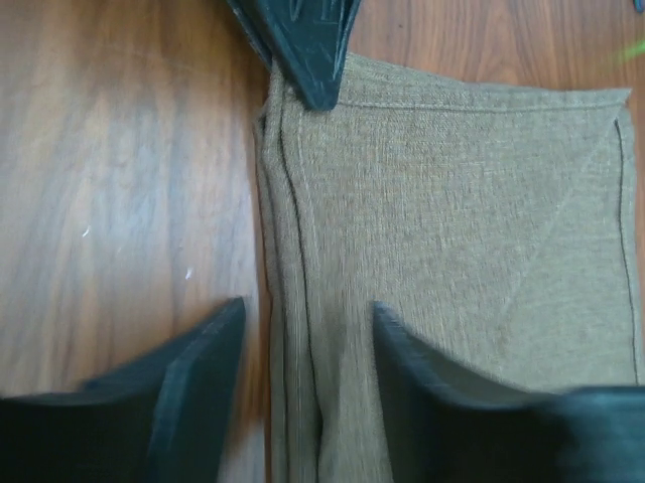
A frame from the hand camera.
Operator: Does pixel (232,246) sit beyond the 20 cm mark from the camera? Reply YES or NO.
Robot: NO
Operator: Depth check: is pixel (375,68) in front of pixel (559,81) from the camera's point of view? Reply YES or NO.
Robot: YES
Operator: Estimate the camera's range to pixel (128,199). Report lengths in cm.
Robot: 14.3 cm
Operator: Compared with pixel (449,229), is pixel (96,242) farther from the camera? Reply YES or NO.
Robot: NO
